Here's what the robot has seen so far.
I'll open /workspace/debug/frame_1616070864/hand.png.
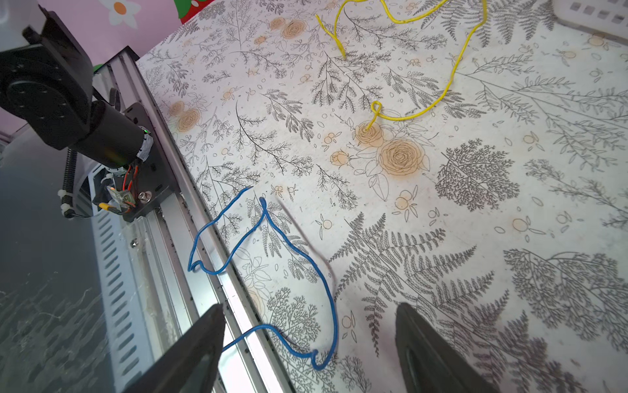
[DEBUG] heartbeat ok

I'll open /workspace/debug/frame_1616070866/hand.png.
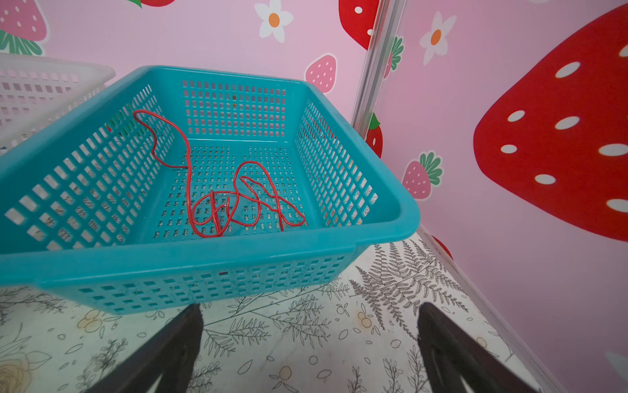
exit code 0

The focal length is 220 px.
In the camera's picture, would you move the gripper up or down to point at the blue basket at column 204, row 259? Up, in its own frame.
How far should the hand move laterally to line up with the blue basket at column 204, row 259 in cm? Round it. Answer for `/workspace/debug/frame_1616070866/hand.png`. Around 5 cm left.
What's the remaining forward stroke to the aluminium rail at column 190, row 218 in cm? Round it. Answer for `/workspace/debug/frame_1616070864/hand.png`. Around 15 cm to go.
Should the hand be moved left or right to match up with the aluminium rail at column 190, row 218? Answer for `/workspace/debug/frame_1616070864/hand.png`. Should be left.
